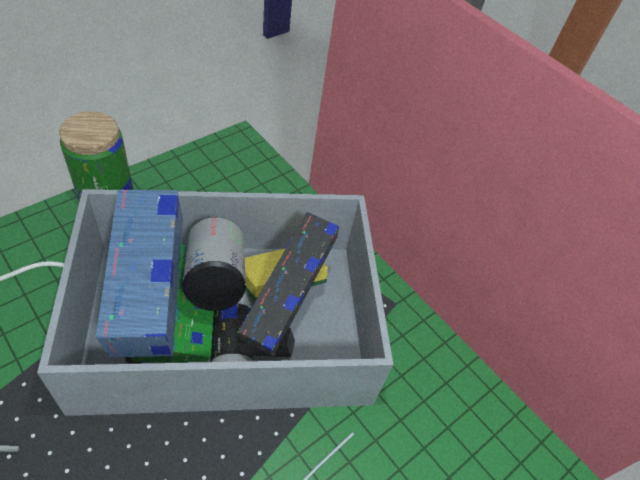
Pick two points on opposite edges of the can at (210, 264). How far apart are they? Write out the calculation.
Real span ~ 6.9 cm
Opposite edges: (185, 264), (244, 264)
Apparent span = 244 - 185 = 59 px
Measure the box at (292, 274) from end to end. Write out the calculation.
Real span ~ 17.9 cm
Opposite edges: (254, 346), (322, 219)
Apparent span = sqrt((322 - 254)**2 + (346 - 219)**2) = 144 px
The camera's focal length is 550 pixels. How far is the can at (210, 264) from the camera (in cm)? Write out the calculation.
Depth = focal length * real span / apparent span = 550 * 6.9 / 59 = 64.3 cm
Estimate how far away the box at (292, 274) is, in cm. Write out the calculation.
Depth = focal length * real span / apparent span = 550 * 17.9 / 144 = 68.4 cm
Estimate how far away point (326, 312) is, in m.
0.80
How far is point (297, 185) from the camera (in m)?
0.95
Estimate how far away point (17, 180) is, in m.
2.09
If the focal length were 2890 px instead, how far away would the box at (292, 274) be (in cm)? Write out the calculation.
Depth = focal length * real span / apparent span = 2890 * 17.9 / 144 = 359.2 cm
